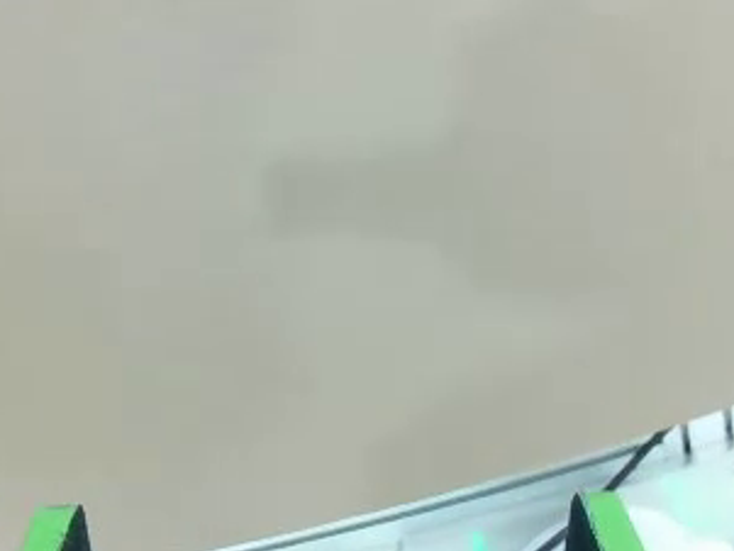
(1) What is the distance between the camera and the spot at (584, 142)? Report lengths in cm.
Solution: 33.4 centimeters
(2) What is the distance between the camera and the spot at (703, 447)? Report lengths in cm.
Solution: 53.0 centimeters
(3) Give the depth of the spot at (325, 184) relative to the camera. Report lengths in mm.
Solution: 336 millimeters
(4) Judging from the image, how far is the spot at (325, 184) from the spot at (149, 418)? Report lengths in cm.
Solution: 12.5 centimeters
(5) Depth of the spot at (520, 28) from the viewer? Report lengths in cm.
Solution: 32.0 centimeters
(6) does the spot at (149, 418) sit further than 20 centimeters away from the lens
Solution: yes
